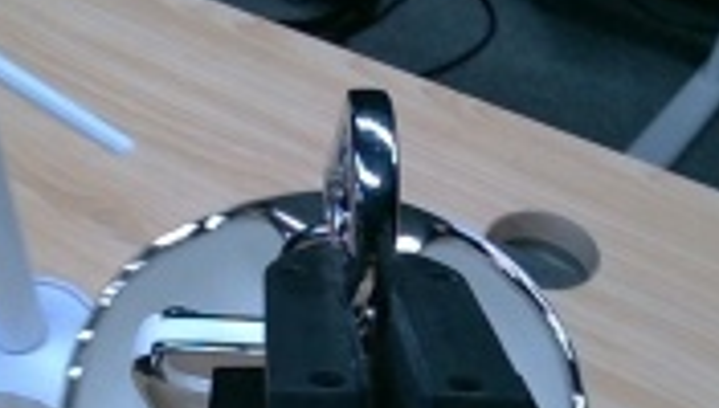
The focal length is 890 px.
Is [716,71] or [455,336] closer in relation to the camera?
[455,336]

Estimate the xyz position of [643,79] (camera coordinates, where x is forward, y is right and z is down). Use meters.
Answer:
(1.650, 0.498, -0.216)

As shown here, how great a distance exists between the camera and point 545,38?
5.717 ft

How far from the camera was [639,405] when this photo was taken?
1.095 feet

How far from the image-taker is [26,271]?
0.992ft

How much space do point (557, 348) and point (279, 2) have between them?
157.1cm

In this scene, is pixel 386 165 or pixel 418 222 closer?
pixel 386 165

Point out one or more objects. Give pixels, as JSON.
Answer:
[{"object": "ring", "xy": [369, 161]}]

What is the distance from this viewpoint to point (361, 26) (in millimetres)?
1745

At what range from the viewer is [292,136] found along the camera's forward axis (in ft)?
1.462

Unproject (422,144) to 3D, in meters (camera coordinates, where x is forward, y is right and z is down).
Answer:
(0.446, 0.030, -0.028)

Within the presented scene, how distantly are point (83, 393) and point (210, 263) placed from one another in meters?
0.050

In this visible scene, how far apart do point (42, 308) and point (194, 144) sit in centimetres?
13.1

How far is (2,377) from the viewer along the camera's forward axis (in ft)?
1.007

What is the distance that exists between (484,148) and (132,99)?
181 mm

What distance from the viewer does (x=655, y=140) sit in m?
1.497

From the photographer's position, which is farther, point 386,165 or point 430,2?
point 430,2

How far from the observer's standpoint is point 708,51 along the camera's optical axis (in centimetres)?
173.1
